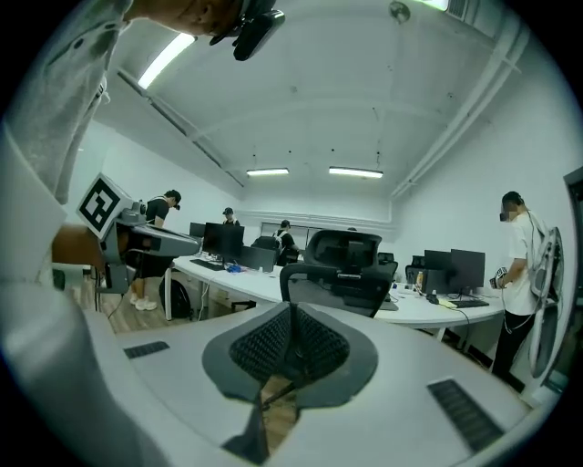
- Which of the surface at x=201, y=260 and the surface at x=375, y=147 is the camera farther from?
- The surface at x=375, y=147.
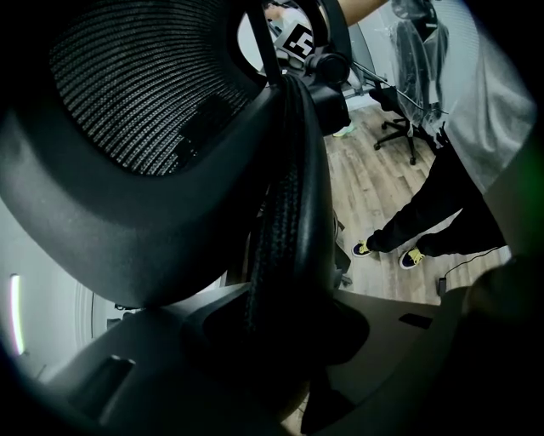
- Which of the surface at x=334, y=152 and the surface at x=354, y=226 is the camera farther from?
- The surface at x=334, y=152.
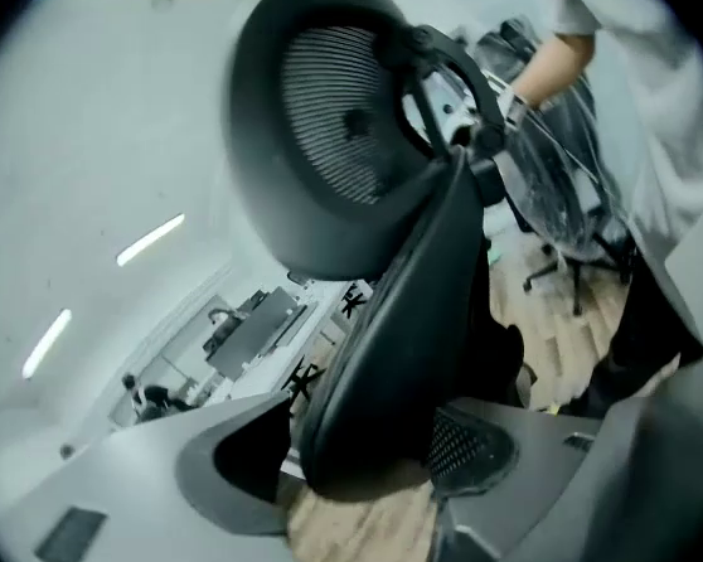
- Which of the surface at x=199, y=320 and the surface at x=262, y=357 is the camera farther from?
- The surface at x=199, y=320.
